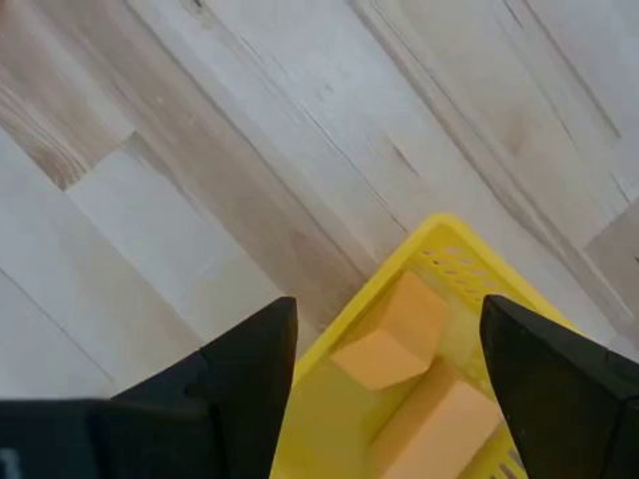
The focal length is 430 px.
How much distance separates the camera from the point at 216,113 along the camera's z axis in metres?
0.202

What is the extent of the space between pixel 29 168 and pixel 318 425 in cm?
18.0

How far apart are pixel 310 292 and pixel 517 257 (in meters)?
0.106

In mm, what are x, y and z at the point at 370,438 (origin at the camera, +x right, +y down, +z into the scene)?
(26, 100, 214)

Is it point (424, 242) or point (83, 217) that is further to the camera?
point (83, 217)

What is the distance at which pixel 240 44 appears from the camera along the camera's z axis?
0.201 metres

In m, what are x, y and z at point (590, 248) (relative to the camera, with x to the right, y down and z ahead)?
(0.141, 0.004, 0.213)

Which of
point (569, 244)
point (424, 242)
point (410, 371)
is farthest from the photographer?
point (569, 244)

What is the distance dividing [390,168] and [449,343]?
9.2cm

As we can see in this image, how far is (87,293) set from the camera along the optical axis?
8.09 inches

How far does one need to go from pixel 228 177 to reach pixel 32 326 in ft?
0.370

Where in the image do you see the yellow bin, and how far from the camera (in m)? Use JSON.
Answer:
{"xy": [453, 266], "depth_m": 0.184}

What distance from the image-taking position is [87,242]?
0.670ft

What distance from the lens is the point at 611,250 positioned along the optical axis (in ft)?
0.699

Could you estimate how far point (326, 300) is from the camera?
210 millimetres

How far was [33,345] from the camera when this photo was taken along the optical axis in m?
0.206

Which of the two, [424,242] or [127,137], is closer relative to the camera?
[424,242]

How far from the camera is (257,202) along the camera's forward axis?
20.6 cm
